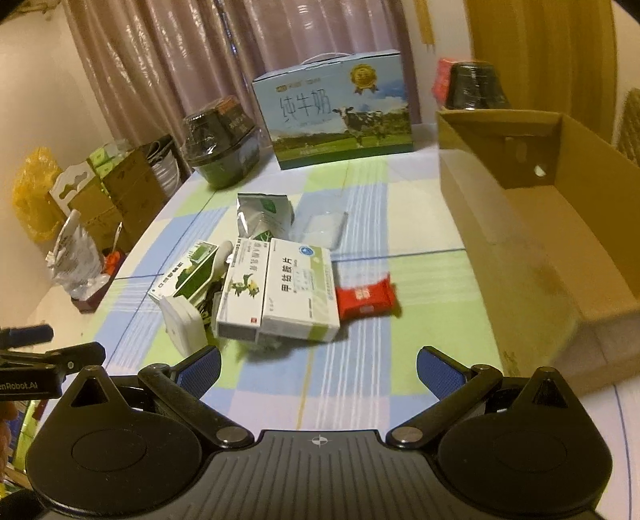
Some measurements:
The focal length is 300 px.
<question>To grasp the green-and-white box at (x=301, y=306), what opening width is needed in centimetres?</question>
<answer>6.9</answer>
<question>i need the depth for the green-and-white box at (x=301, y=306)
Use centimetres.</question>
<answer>27.7</answer>
